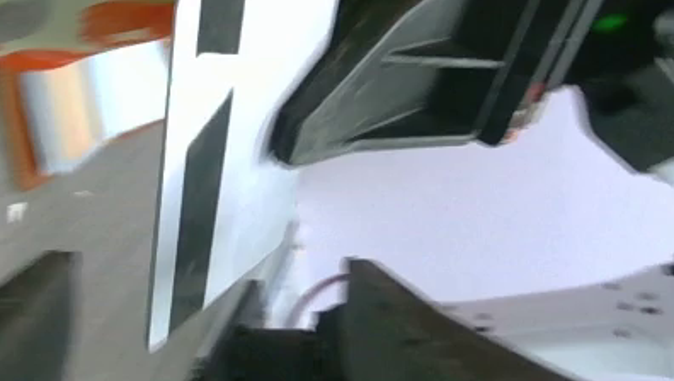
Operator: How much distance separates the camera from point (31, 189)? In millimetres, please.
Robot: 329 mm
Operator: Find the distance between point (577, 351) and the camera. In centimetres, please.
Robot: 51.2 cm
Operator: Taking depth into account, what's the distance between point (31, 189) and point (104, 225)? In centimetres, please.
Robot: 7.9 cm
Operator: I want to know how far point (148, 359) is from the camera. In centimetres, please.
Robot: 45.8 cm
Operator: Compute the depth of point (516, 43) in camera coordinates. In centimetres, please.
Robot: 20.9 cm
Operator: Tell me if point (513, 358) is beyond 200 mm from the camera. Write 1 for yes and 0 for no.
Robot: 0
